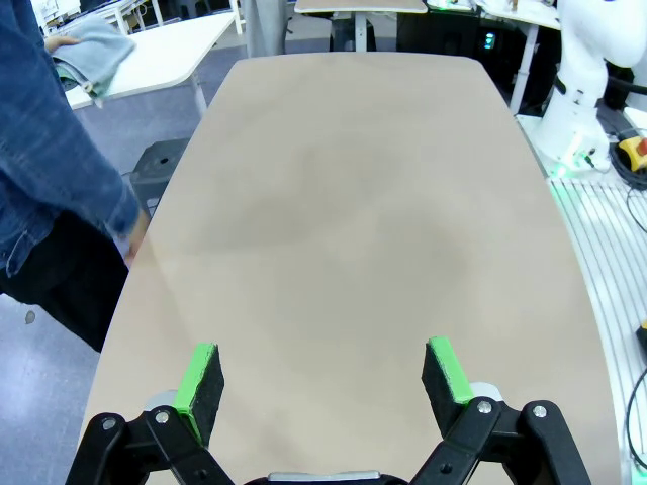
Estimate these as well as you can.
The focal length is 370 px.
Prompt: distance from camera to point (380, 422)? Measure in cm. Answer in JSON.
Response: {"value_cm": 31.7}

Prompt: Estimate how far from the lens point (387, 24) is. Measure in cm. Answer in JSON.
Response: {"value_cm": 262.1}

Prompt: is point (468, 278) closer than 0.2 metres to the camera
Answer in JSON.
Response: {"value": false}

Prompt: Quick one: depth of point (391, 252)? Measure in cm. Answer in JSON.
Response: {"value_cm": 43.6}

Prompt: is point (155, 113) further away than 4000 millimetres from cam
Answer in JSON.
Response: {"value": false}

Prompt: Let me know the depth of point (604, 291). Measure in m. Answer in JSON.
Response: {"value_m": 0.524}

